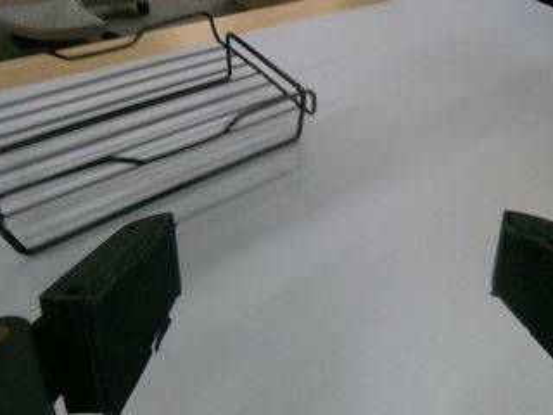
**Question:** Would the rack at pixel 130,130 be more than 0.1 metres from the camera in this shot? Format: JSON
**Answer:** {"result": true}

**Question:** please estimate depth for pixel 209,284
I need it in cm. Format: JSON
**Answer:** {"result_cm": 21.5}

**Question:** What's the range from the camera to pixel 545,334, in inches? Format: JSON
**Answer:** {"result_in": 2.9}

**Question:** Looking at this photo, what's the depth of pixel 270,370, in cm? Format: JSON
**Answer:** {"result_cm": 18.4}

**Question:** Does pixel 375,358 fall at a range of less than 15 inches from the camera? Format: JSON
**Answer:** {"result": true}

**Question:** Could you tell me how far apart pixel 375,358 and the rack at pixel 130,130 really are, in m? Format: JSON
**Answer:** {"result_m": 0.244}

